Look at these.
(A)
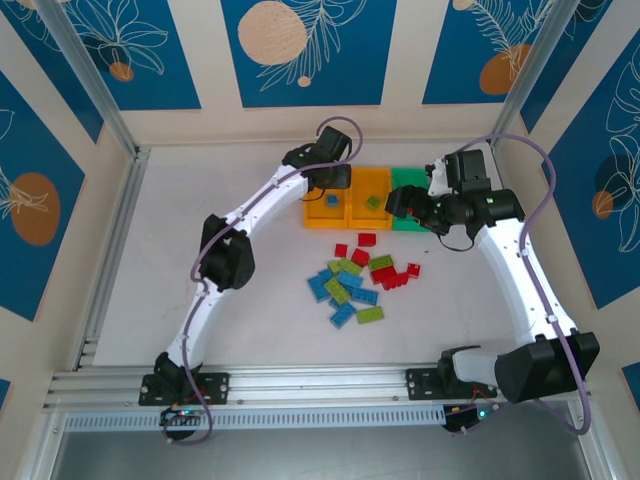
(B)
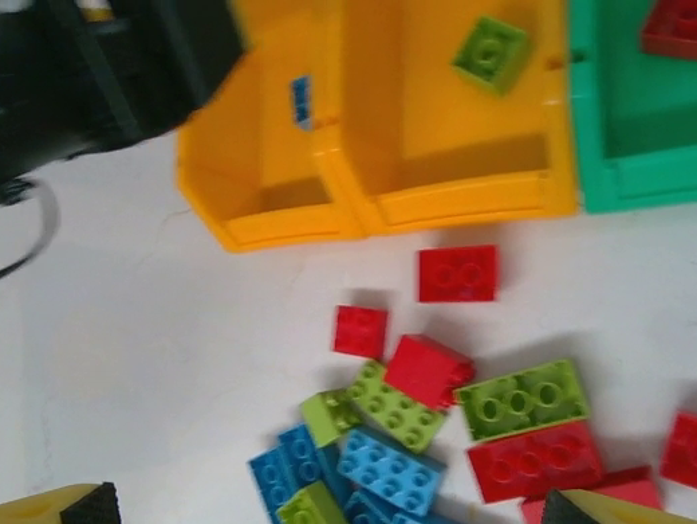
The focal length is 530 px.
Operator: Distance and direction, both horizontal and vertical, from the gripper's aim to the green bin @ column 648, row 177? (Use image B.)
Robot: right 14.4cm, up 2.5cm
